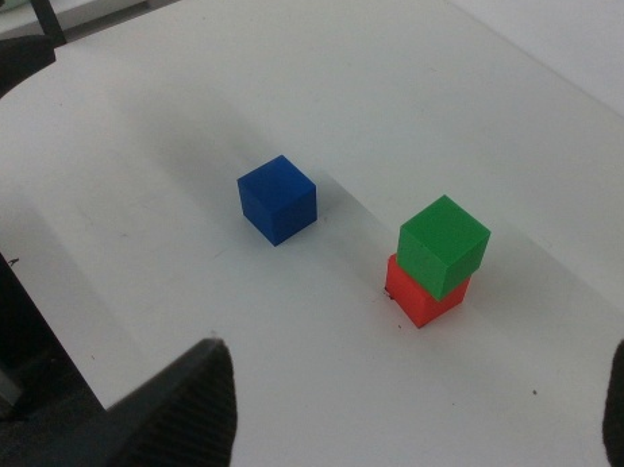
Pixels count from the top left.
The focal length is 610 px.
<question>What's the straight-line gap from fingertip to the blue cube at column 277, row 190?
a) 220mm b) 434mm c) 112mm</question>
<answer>b</answer>
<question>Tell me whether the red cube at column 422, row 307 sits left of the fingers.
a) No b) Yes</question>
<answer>a</answer>
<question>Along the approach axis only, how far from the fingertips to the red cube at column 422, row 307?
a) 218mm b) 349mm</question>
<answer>b</answer>
